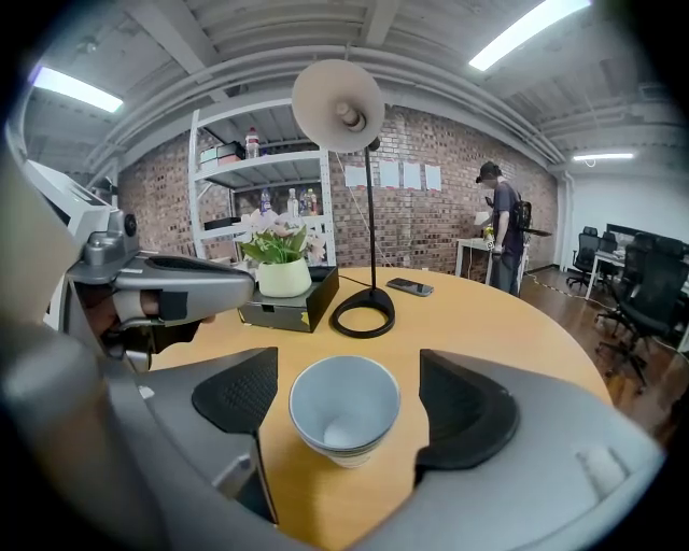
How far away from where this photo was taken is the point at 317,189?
57.20 inches

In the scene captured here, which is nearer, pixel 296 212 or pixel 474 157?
pixel 296 212

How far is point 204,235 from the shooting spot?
2.858ft

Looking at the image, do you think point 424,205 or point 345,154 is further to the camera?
point 424,205

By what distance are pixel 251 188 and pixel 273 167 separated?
0.545 metres

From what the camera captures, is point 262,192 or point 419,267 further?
point 419,267

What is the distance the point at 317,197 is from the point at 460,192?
171.5cm

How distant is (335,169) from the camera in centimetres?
144.1

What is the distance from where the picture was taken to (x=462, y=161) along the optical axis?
1.552 m

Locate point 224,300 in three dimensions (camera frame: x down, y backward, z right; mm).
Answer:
(22, -101, -90)

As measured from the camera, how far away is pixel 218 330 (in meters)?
0.320

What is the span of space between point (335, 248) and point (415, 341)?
1445 millimetres

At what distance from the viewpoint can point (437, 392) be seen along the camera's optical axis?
0.221 feet

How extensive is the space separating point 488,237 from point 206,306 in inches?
99.17

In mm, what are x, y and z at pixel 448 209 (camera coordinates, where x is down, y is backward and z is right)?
(-739, -1689, 1204)

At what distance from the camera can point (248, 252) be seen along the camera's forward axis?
12.34 inches

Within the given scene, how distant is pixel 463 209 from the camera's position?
5.621 feet
